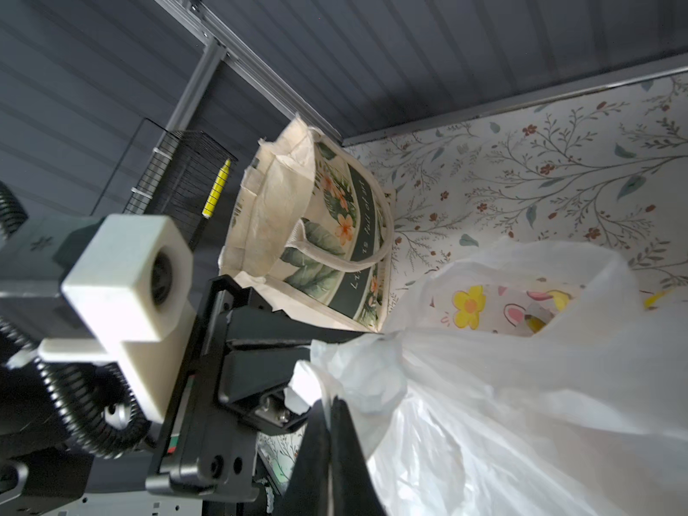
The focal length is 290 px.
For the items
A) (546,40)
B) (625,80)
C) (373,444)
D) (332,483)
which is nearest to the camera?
(332,483)

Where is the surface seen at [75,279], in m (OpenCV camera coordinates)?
(-0.072, 0.005, 0.075)

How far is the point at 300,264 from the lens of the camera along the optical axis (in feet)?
1.194

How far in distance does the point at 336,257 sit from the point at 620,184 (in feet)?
1.106

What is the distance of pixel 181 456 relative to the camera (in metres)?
0.115

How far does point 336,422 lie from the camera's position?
0.274 feet

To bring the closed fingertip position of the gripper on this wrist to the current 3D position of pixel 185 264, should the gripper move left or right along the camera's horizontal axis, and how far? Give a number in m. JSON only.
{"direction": "left", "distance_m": 0.055}

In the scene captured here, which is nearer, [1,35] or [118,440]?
[118,440]

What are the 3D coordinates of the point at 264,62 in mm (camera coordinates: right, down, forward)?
(-194, -442, 679)

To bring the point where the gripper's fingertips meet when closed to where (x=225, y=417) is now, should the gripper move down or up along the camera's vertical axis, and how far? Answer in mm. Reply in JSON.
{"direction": "down", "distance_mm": 19}

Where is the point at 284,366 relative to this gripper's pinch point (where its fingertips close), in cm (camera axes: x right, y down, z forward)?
(-2.2, -0.2, 3.7)

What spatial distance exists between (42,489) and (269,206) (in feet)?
1.402

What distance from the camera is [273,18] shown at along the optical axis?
548 mm

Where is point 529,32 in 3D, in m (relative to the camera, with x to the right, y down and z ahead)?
(0.257, -0.295, 0.408)

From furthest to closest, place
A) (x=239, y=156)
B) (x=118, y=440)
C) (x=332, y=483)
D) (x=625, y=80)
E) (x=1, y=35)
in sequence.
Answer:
1. (x=239, y=156)
2. (x=1, y=35)
3. (x=625, y=80)
4. (x=118, y=440)
5. (x=332, y=483)

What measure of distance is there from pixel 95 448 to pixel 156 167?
0.610 metres

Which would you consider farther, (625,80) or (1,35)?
(1,35)

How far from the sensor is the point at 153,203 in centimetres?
59.7

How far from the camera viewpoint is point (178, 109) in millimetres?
599

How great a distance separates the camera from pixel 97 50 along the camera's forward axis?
51.5 cm

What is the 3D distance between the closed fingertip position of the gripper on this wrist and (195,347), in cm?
8.8

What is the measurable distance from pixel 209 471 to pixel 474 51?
0.582 metres

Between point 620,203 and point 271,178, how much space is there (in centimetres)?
49.4

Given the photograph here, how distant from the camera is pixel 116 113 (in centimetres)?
54.7

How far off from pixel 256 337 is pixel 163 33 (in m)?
0.724

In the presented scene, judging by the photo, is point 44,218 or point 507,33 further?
point 507,33

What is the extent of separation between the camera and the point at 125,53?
1.774 feet
